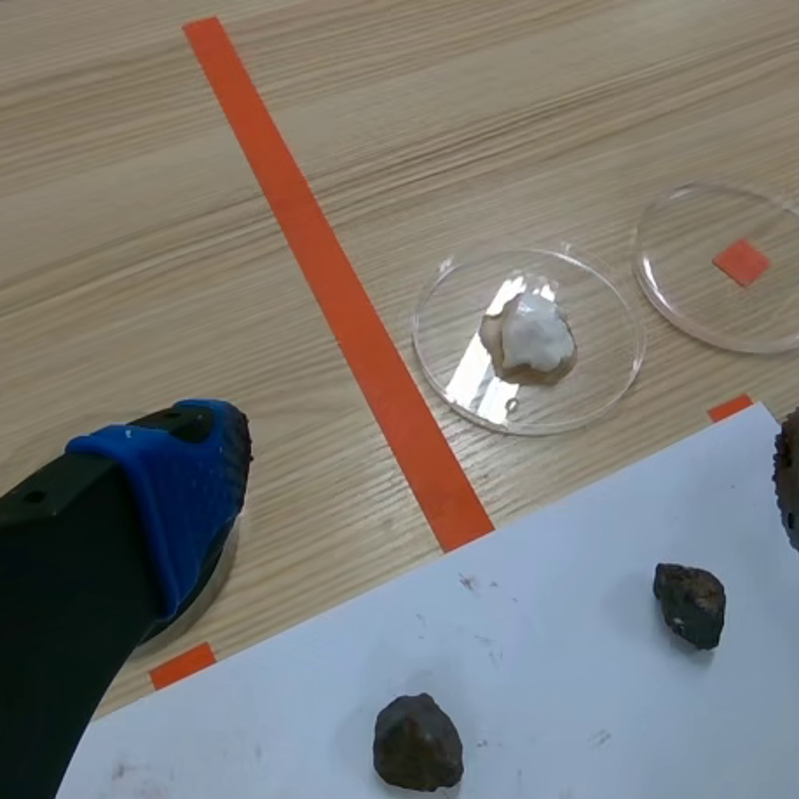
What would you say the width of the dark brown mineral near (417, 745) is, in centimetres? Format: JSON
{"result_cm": 2.5}
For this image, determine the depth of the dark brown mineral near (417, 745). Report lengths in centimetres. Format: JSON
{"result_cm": 19.0}
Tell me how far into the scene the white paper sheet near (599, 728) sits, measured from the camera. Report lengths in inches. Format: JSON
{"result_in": 8.4}
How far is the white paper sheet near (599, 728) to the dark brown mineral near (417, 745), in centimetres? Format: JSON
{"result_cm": 6.0}
